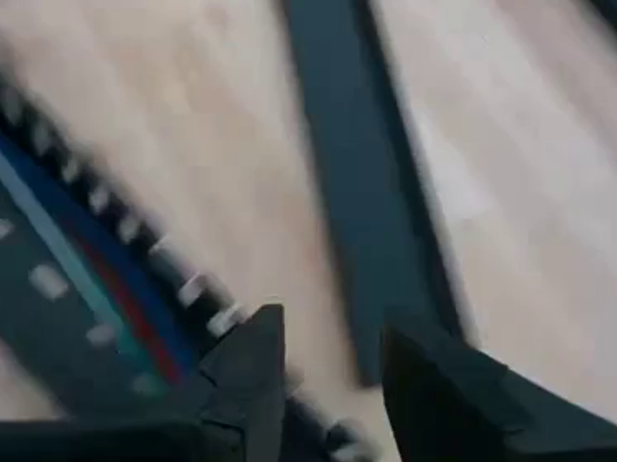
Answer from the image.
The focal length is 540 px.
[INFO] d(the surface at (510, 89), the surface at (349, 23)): 10cm
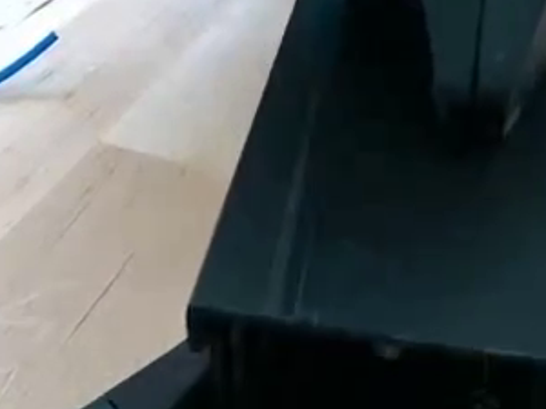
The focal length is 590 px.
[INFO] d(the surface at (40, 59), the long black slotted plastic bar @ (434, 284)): 15cm
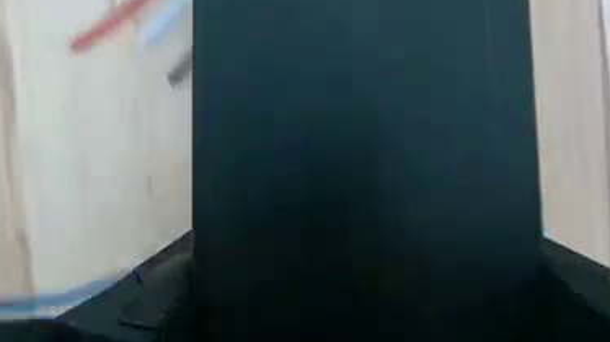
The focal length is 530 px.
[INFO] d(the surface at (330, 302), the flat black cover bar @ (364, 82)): 3cm
